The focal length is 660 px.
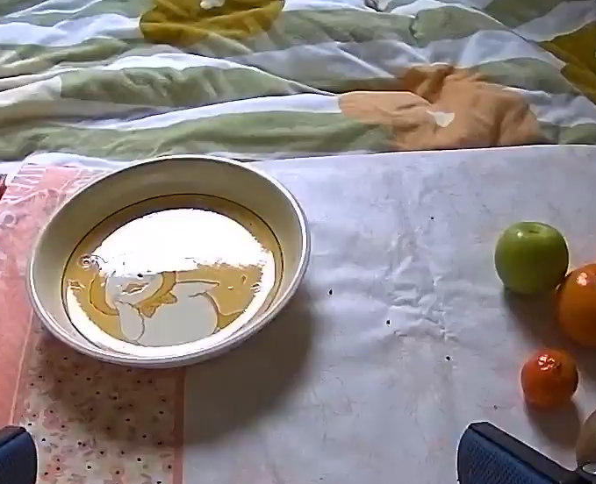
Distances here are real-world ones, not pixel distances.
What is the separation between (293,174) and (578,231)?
0.24 m

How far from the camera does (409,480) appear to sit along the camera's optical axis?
356 millimetres

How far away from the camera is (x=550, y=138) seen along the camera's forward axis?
877 millimetres

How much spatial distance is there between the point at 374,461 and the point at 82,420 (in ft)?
0.60

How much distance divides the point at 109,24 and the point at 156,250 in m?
0.76

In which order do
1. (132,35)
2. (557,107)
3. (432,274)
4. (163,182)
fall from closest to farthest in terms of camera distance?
(432,274)
(163,182)
(557,107)
(132,35)

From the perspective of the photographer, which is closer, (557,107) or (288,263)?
(288,263)

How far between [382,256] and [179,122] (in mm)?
520

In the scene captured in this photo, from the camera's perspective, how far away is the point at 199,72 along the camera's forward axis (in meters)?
0.97

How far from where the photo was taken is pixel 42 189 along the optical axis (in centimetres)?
54.1

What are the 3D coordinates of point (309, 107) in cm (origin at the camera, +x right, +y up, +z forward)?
(1.7, 18.7, 89.7)

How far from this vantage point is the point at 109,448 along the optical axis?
0.37 m

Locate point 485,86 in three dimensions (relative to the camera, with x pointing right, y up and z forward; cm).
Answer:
(28.0, 23.3, 93.0)

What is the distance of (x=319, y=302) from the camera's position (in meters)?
0.45

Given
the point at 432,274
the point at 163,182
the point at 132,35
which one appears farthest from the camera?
the point at 132,35

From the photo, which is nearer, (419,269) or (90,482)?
(90,482)

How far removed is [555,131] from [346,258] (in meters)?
0.55

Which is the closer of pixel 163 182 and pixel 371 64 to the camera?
pixel 163 182

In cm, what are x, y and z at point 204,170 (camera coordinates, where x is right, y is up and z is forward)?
(-7.3, 5.7, 51.2)

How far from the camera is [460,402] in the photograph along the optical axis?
393mm

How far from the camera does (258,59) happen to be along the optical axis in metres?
1.00

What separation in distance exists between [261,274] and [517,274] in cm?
17.9

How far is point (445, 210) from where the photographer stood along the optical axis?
51.4 centimetres
